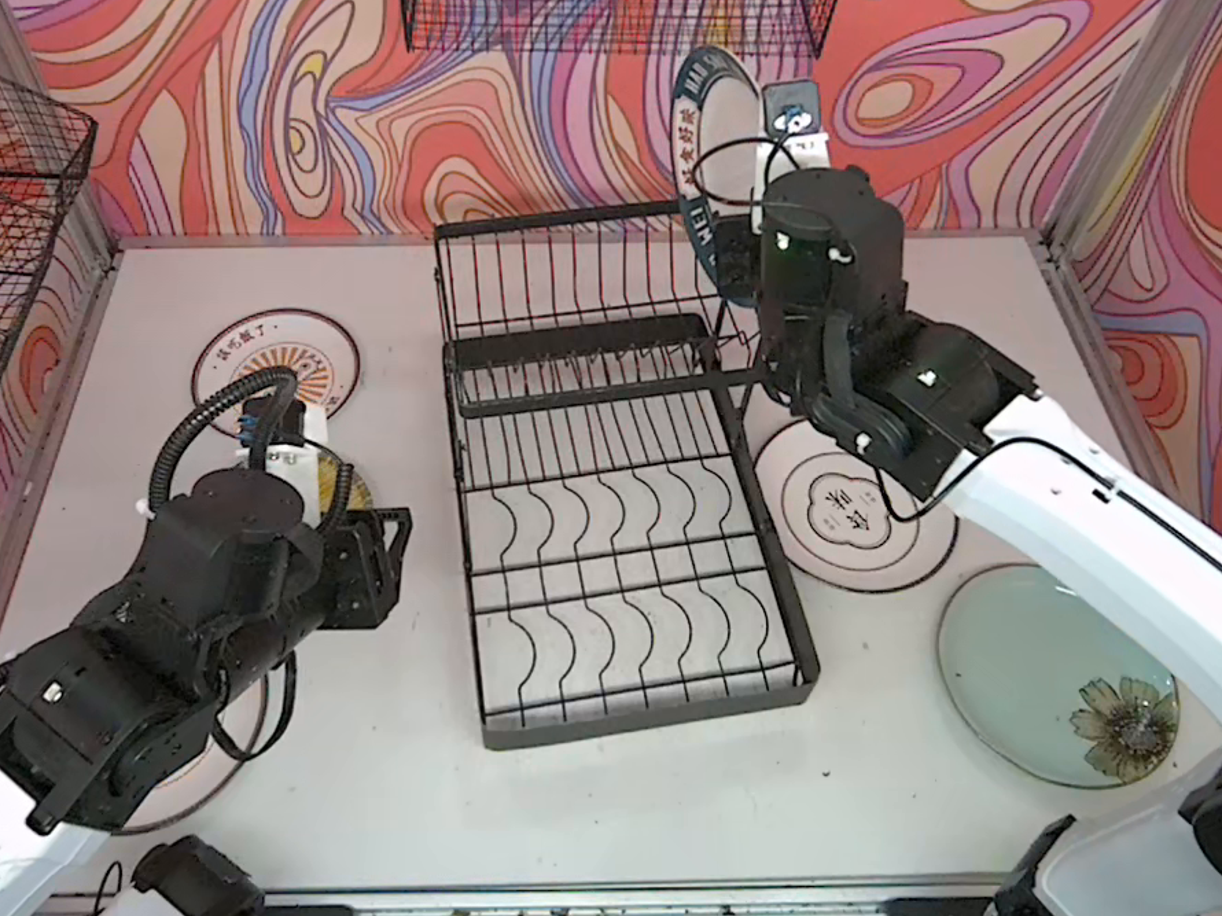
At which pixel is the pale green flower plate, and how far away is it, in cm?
(1071, 703), 86.0 cm
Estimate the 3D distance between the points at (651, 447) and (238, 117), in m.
0.593
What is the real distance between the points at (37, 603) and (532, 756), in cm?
48.3
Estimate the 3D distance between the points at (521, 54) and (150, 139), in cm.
43.4
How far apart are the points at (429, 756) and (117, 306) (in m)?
0.641
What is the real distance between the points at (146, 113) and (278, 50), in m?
0.177
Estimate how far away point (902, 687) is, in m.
0.882
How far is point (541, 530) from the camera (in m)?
0.959
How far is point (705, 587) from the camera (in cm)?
92.4
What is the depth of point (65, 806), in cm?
43.5
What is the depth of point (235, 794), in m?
0.826
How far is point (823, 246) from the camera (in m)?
0.506
